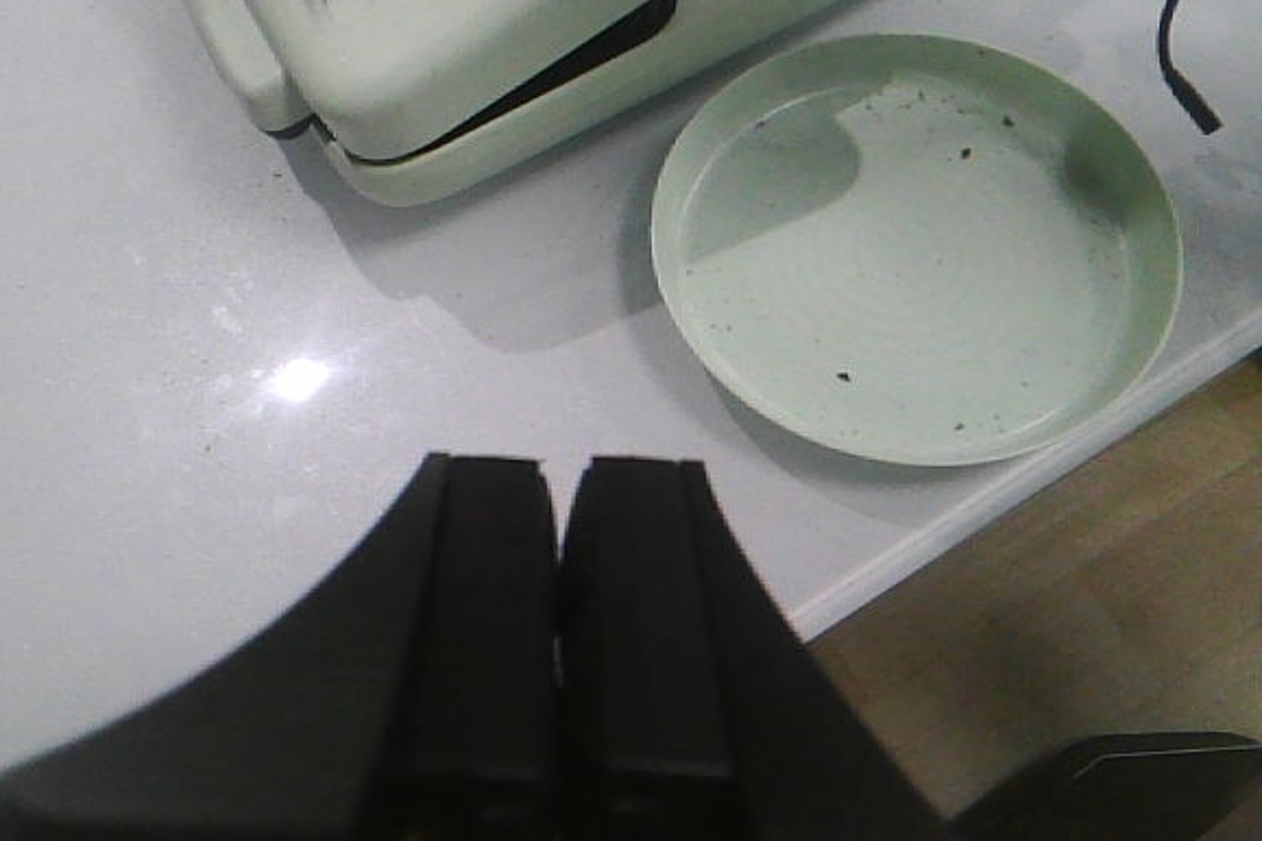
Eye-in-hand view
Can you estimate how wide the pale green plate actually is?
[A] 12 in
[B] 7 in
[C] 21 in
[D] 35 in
B
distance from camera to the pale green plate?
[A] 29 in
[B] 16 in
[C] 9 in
B
